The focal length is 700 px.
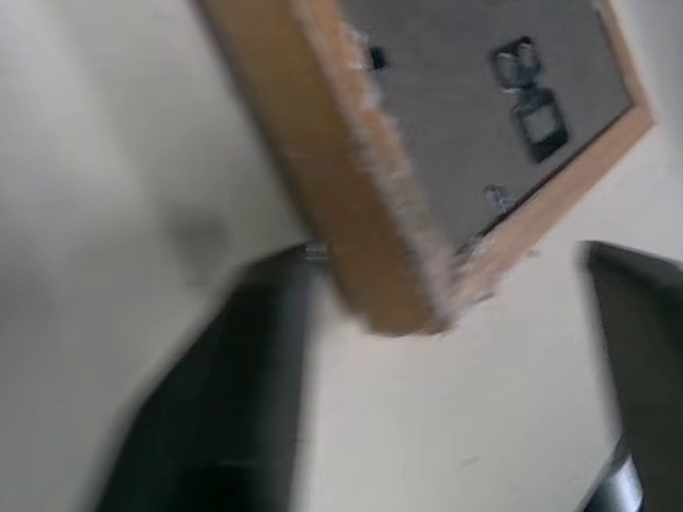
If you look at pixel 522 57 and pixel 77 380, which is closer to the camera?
pixel 77 380

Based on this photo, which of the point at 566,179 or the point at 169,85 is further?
the point at 566,179

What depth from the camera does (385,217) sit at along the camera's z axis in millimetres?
120

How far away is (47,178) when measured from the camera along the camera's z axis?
0.106m

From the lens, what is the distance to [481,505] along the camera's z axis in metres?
0.153

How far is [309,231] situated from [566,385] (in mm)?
91

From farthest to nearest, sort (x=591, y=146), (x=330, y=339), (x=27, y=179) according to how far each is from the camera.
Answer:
1. (x=591, y=146)
2. (x=330, y=339)
3. (x=27, y=179)

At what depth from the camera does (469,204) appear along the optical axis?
0.133 metres

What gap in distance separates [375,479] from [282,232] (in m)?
0.050

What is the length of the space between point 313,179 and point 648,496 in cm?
7.4

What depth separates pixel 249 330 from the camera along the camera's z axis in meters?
0.088

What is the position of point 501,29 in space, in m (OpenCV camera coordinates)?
(0.036, -0.051, 0.153)

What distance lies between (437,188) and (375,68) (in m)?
0.025

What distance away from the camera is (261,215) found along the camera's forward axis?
127 millimetres

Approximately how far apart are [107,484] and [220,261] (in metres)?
0.055

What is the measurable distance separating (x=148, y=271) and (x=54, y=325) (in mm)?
16

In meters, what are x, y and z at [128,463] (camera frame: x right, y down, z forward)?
(-0.021, 0.021, 0.072)

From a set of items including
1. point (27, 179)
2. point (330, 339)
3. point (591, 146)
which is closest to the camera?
point (27, 179)

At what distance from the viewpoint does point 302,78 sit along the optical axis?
11.8 cm

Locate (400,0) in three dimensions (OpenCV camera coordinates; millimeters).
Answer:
(11, -48, 129)

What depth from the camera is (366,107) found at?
0.388 feet

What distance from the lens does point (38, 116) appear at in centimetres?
10.6
